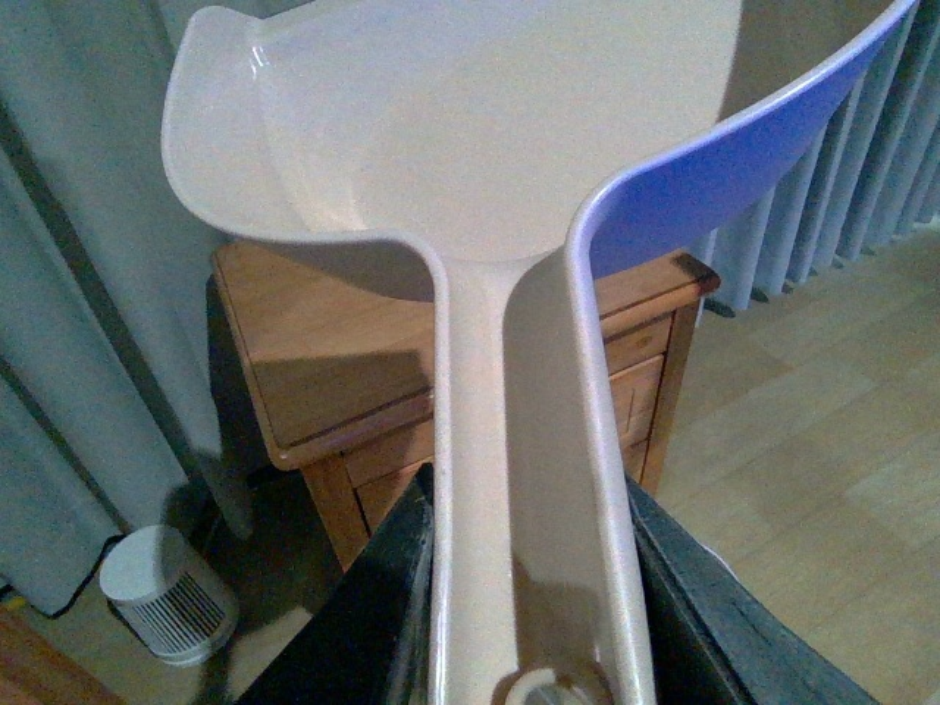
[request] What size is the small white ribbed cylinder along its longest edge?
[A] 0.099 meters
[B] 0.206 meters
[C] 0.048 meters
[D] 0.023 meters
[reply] B
